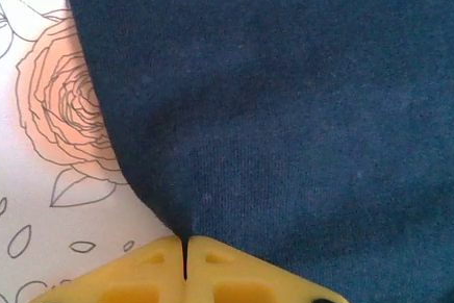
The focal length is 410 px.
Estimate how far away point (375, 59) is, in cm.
9.6
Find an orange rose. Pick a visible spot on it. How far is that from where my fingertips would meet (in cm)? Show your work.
Where the fingertips would meet: at (185, 257), depth ~ 9.4 cm
Orange rose: at (59, 108), depth ~ 9.5 cm
Forward = object depth - fingertip depth = 9.5 - 9.4 = 0.1 cm
Right of the fingertips ~ -2.9 cm
Down from the fingertips ~ -3.4 cm
Distance = sqrt(forward**2 + right**2 + down**2) = sqrt(0.1**2 + (-2.9)**2 + (-3.4)**2) = 4.5 cm
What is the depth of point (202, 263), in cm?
7.8
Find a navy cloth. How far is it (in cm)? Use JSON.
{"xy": [293, 24], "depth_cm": 9.5}
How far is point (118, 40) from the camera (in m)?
0.09
